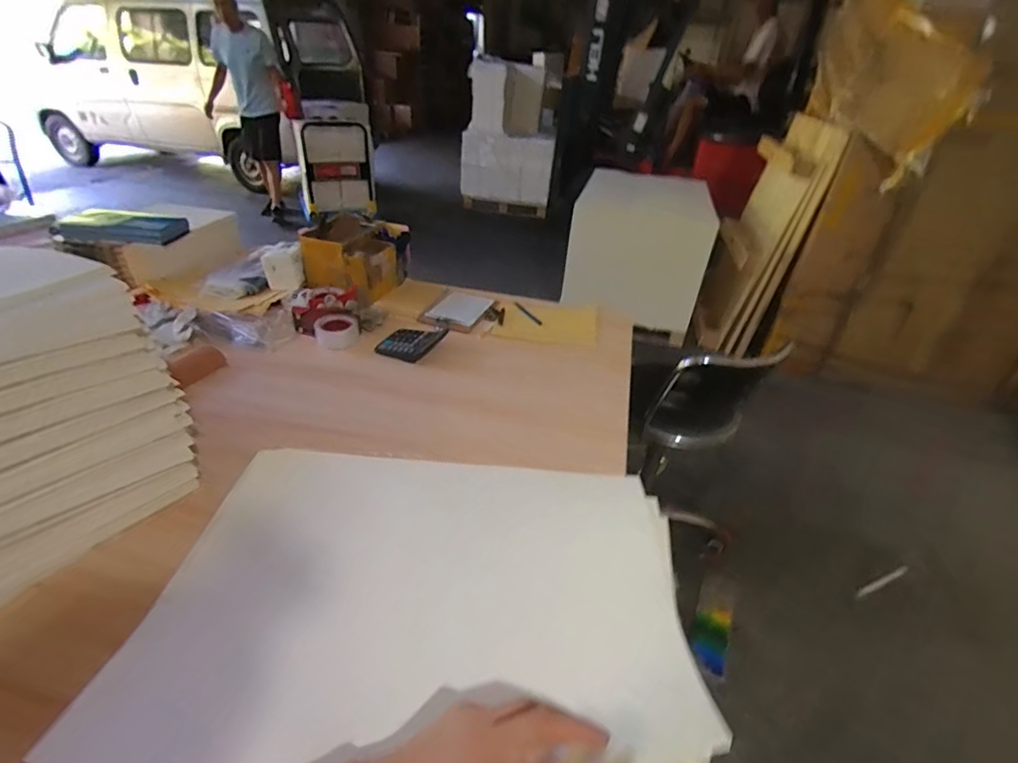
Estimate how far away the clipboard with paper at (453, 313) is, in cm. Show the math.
Opposite edges: (419, 317), (495, 301)
Actual size ≈ 20.5 cm
Apparent size = √((495 - 419)² + (317 - 301)²) = 78 px
Focal length ≈ 490 px
Depth = focal length × actual size / apparent size = 490 × 20.5 / 78 = 128.8 cm
